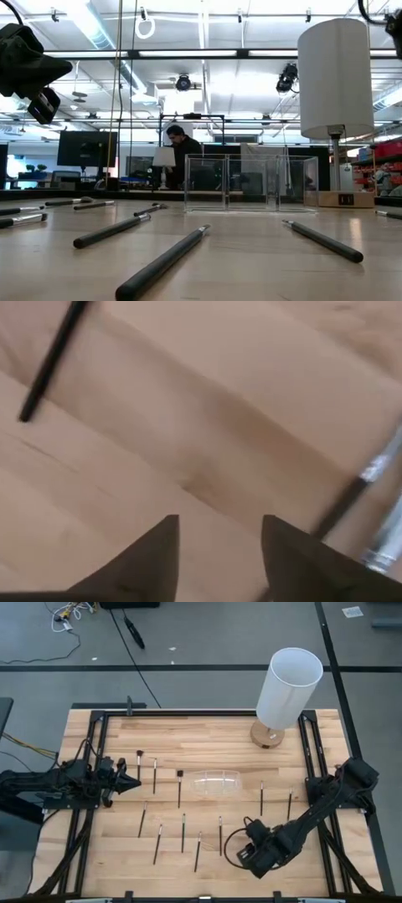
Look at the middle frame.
The silver ferrule at (396, 528) lies ahead of the gripper tips, along the gripper axis, by 32 mm.
In the plane at right angles to the fingers, the tool must move to align with the silver ferrule at (396, 528) by 85 mm to the right and 19 mm down.
